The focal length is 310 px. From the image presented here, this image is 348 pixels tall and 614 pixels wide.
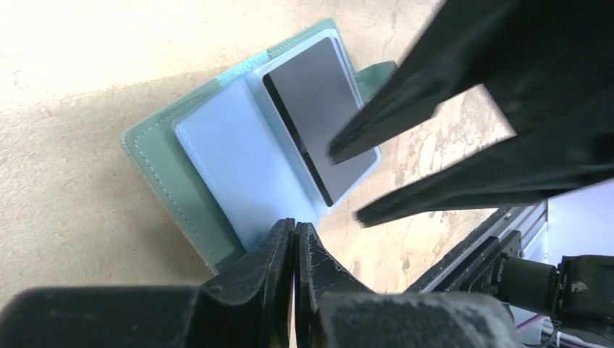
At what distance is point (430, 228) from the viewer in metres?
0.312

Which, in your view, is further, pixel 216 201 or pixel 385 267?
pixel 385 267

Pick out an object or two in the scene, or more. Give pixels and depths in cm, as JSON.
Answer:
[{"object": "grey pocket panel", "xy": [326, 109], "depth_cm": 18.3}, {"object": "card holder", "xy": [225, 160], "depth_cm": 12.8}]

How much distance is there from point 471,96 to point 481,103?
28mm

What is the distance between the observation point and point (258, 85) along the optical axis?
14.9 cm

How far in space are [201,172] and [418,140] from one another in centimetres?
22.0

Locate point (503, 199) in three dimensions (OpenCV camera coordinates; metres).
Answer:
(0.079, 0.010, 0.127)

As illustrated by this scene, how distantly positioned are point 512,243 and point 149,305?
54.1cm

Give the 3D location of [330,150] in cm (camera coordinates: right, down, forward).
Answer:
(0.9, -1.1, 13.9)

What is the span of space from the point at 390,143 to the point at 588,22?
166 millimetres

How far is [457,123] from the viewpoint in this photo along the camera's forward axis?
33.9 cm

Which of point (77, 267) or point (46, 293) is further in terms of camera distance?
point (77, 267)

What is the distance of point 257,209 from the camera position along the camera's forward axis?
5.54 inches

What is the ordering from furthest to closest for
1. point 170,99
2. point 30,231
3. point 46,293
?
point 170,99 → point 30,231 → point 46,293

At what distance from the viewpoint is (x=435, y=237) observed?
0.321m

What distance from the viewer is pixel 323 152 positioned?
0.183 meters

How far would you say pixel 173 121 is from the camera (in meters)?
0.112

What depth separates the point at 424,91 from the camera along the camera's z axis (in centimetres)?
12.0
